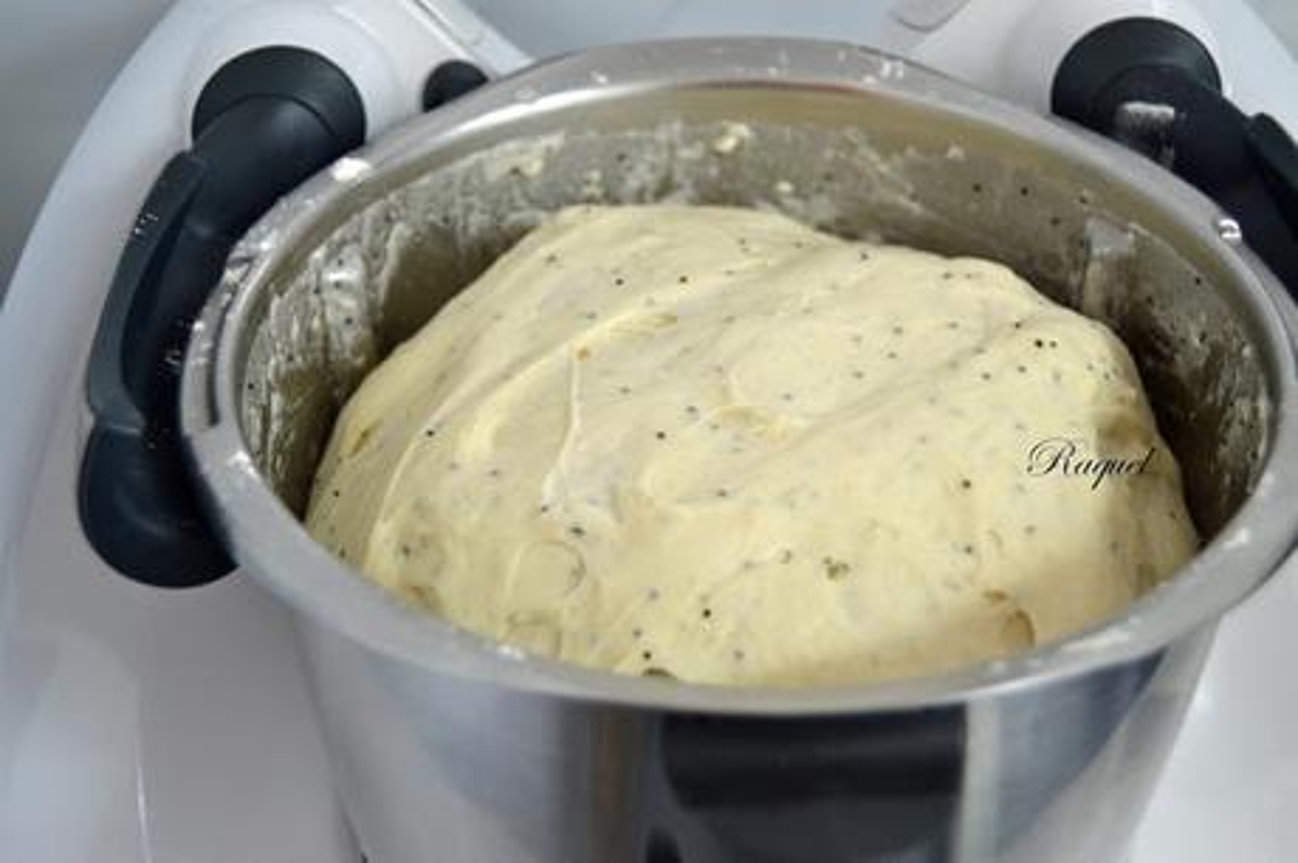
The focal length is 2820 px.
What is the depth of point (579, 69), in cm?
56.3
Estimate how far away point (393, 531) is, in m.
0.500
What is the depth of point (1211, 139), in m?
0.543
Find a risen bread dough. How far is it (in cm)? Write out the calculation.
Position in the image: (749, 452)
Opposite edges: (334, 435), (1172, 478)
Size in pixels = √((1172 - 334)² + (478 - 435)²) = 839 px
Actual size ≈ 15.0 cm
Depth = focal length · actual size / size in pixels = 2820 · 15.0 / 839 = 50.4 cm
